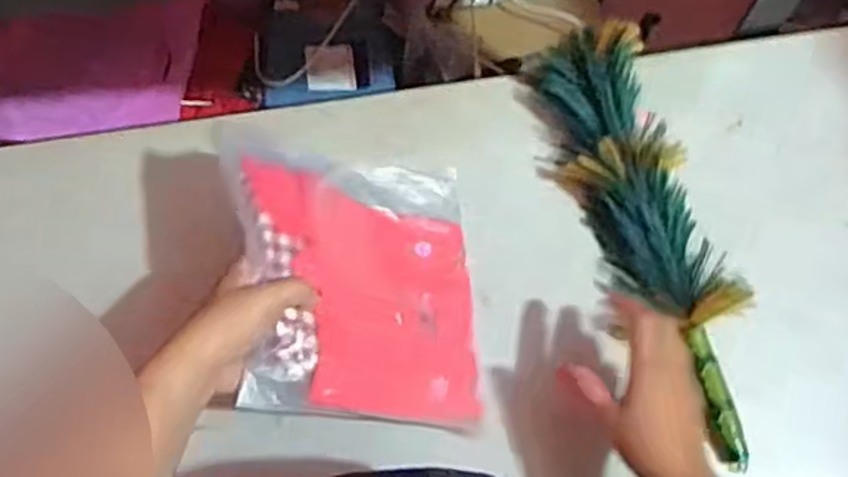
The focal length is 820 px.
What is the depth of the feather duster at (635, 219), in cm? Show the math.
Endpoints: (561, 36), (743, 473)
Actual size ≈ 43.1 cm
Size in the image = √((743 - 561)² + (473 - 36)²) = 473 px
Distance = focal length × actual size / size in the image = 820 × 43.1 / 473 = 74.7 cm
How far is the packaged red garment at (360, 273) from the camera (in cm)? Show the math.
Endpoints: (347, 170), (347, 413)
Actual size ≈ 19.8 cm
Size in the image = 413 - 170 = 243 px
Distance = focal length × actual size / size in the image = 820 × 19.8 / 243 = 66.8 cm
